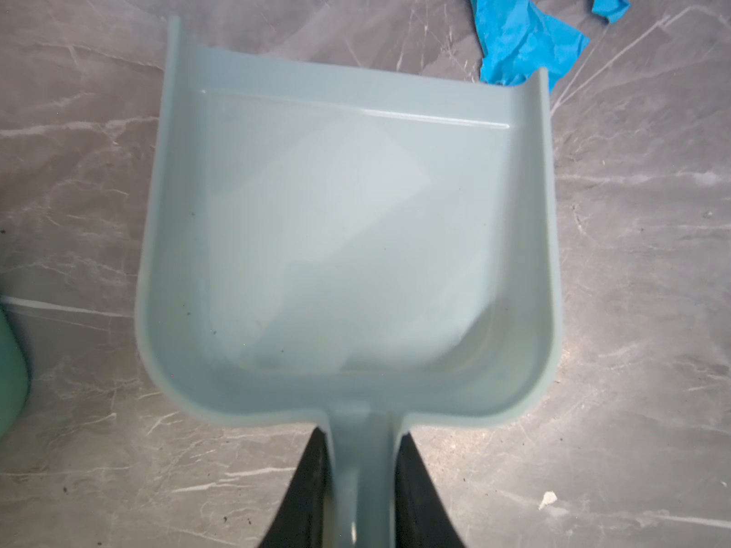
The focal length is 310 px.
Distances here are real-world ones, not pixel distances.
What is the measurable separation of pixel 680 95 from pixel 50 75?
1.457 ft

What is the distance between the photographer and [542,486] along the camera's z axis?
0.203m

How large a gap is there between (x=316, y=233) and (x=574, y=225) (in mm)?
181

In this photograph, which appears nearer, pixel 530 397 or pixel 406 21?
pixel 530 397

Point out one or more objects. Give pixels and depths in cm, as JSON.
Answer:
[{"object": "pale grey-blue dustpan", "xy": [350, 238], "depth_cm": 11.1}, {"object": "tiny white crumb", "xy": [548, 499], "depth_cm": 20.2}, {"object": "larger blue scrap", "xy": [526, 42], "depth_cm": 20.0}]

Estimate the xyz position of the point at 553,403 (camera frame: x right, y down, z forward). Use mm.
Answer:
(122, 78, 203)

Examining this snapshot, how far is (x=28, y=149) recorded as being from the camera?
8.90 inches

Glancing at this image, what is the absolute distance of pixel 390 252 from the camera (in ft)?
0.371

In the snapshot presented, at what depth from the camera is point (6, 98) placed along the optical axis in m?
0.228

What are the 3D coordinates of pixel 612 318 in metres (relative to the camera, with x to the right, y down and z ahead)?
(0.158, 0.026, 0.201)

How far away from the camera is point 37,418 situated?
22.3 centimetres

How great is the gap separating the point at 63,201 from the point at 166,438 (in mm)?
181

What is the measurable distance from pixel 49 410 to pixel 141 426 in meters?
0.072

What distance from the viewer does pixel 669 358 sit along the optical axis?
0.199m

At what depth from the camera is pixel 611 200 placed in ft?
0.661

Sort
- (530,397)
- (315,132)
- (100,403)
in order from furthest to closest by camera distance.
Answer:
(100,403), (315,132), (530,397)

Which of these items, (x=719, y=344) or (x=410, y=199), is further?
(x=719, y=344)

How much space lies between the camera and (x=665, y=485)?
198 mm
